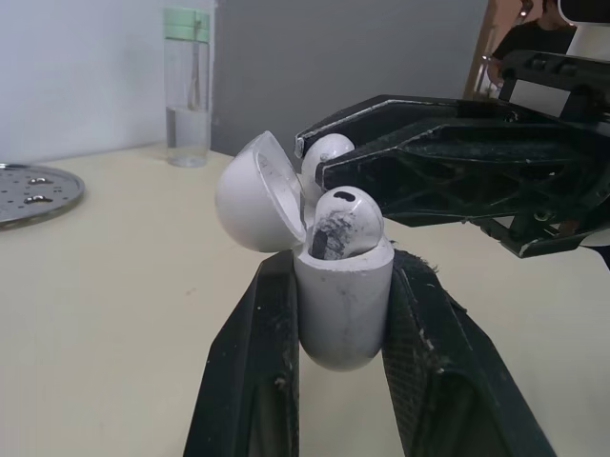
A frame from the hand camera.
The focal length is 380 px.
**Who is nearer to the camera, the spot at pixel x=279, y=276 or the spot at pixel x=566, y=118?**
The nearer one is the spot at pixel x=279, y=276.

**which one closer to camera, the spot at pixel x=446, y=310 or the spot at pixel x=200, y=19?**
It's the spot at pixel x=446, y=310.

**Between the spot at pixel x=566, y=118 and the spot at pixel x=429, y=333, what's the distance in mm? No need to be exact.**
83 millimeters

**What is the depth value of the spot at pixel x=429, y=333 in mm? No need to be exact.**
It's about 62 millimeters away.

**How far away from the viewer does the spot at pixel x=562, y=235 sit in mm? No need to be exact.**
Maybe 114 millimeters.

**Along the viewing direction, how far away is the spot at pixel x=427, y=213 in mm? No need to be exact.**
It's about 96 millimeters away.

